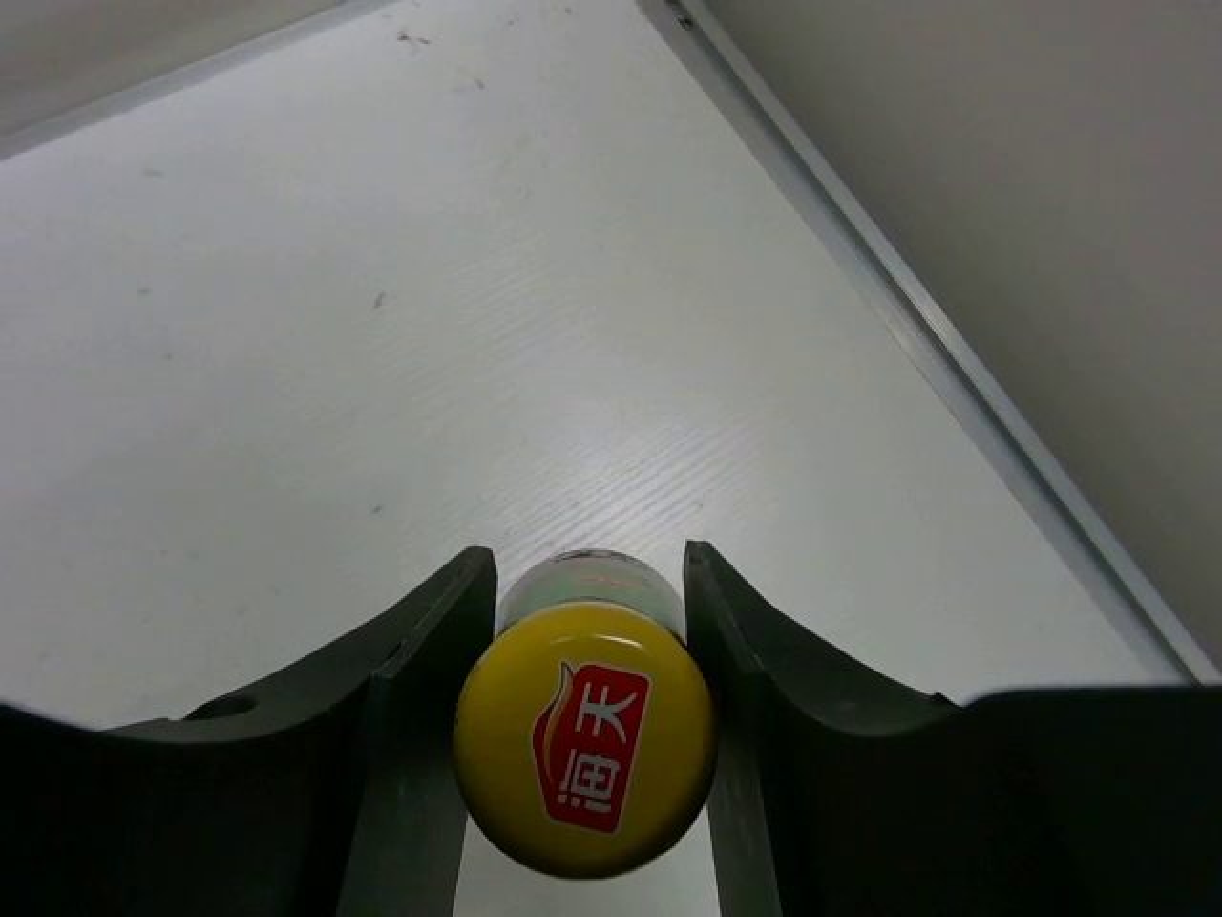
What's the biggest dimension of the bottle at (583, 721) in centimetres? Digits only. 4.8
Could you tell me the width of the bottle at (583, 721) in centimetres? Digits only. 3.2
The bottle at (583, 721) is how far from the camera in centimetres? Digits only. 9.1
